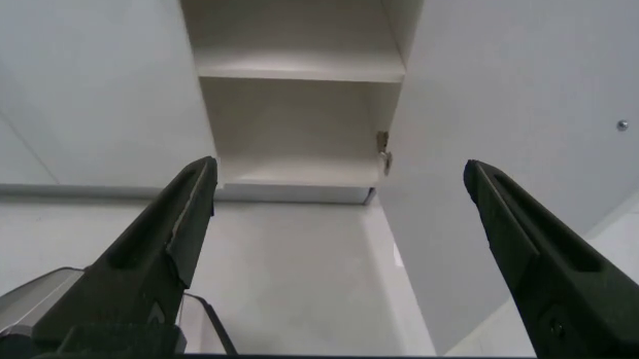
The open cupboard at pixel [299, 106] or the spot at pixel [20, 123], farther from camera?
open cupboard at pixel [299, 106]

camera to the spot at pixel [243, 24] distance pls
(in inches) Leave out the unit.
27

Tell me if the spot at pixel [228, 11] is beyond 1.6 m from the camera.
no

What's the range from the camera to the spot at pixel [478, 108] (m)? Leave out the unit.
0.38

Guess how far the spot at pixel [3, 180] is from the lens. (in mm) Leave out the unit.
767

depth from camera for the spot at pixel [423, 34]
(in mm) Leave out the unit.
506

